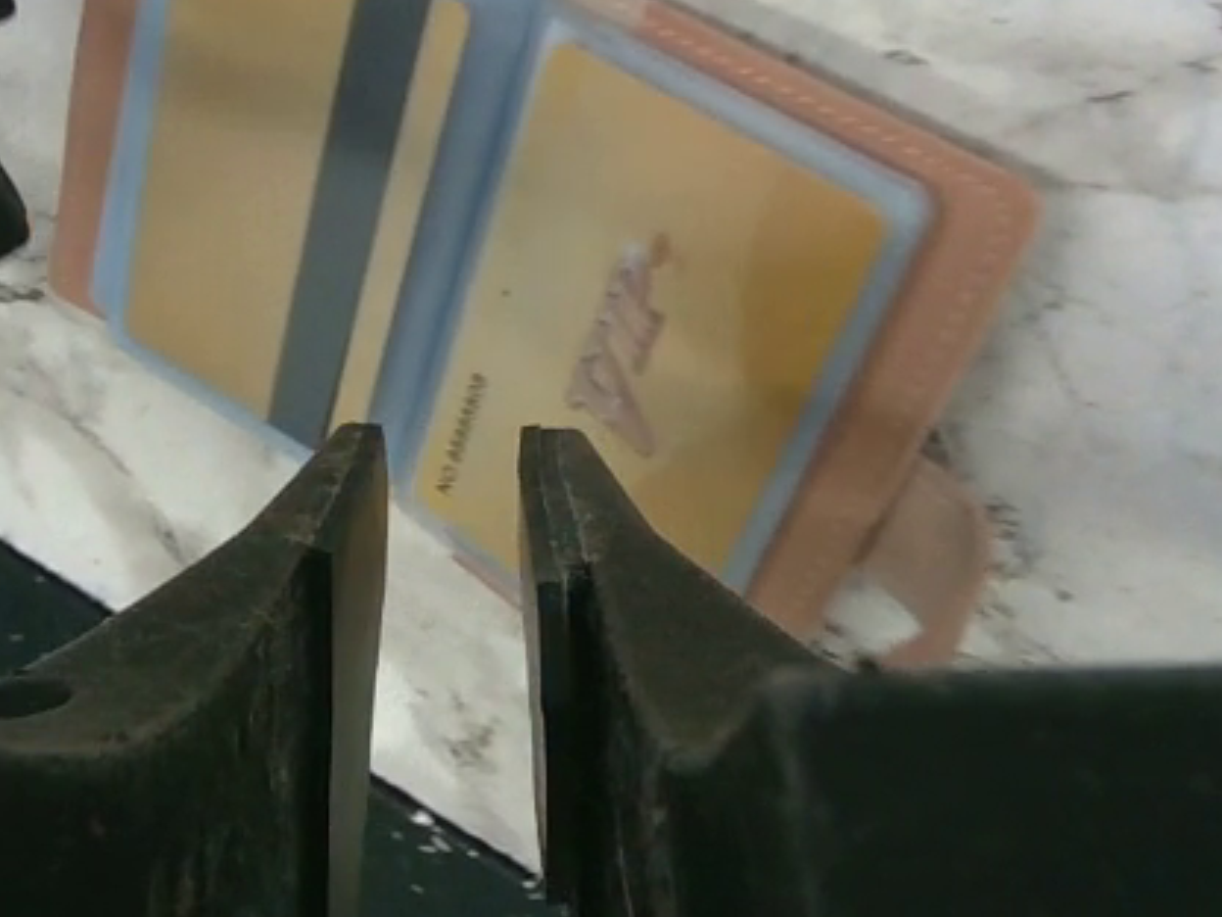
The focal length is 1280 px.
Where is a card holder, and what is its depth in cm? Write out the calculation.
Pixel: (465, 204)
Edge pixels: (83, 40), (920, 462)
Size in pixels = sqrt((920 - 83)^2 + (462 - 40)^2) = 937 px
Physical size ≈ 15.6 cm
Distance from the camera = focal length * physical size / size in pixels = 1280 * 15.6 / 937 = 21.3 cm
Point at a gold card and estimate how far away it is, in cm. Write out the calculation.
Pixel: (682, 254)
Edge pixels: (473, 272), (796, 434)
Size in pixels = sqrt((796 - 473)^2 + (434 - 272)^2) = 361 px
Physical size ≈ 5.4 cm
Distance from the camera = focal length * physical size / size in pixels = 1280 * 5.4 / 361 = 19.1 cm
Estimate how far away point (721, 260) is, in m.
0.177
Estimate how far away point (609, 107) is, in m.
0.179
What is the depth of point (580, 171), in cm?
18.3
